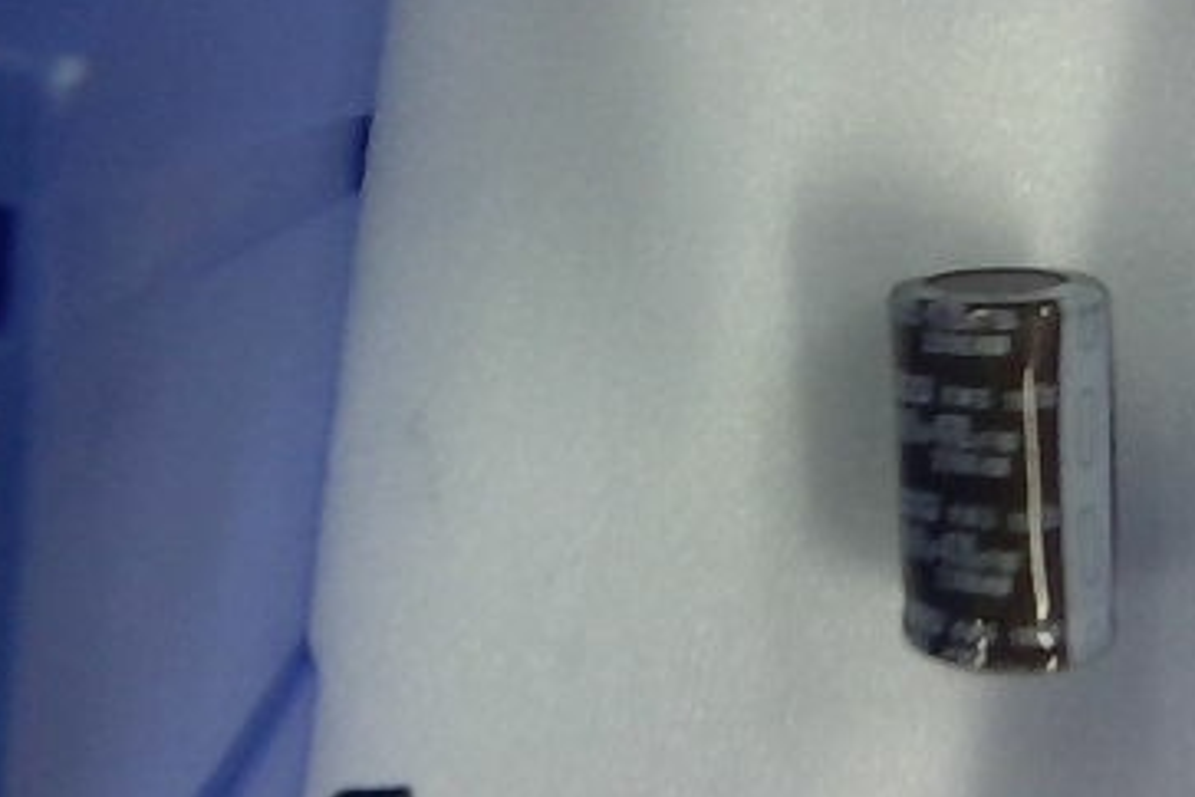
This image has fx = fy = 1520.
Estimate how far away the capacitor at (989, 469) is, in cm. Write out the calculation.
Real span: about 3.1 cm
Edge pixels: (900, 471), (1110, 467)
Apparent span = sqrt((1110 - 900)^2 + (471 - 467)^2) = 210 px
Distance from the camera = focal length * real span / apparent span = 1520 * 3.1 / 210 = 22.4 cm
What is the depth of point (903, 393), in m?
0.224
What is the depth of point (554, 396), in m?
0.235
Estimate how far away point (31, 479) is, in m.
0.120
